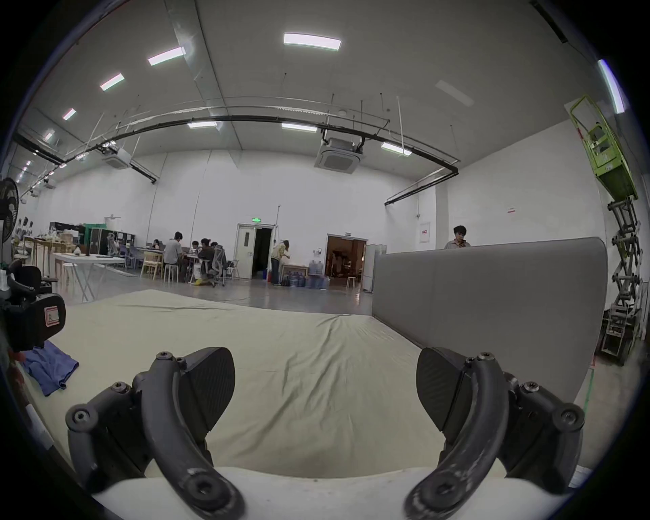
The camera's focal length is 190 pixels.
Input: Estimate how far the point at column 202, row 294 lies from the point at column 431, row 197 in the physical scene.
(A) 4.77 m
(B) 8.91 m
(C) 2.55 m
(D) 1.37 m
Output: B
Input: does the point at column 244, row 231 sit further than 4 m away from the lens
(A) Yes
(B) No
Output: A
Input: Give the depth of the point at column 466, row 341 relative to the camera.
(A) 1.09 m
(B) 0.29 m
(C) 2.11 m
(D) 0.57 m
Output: D
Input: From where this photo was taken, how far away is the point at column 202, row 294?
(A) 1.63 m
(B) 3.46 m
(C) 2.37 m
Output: B
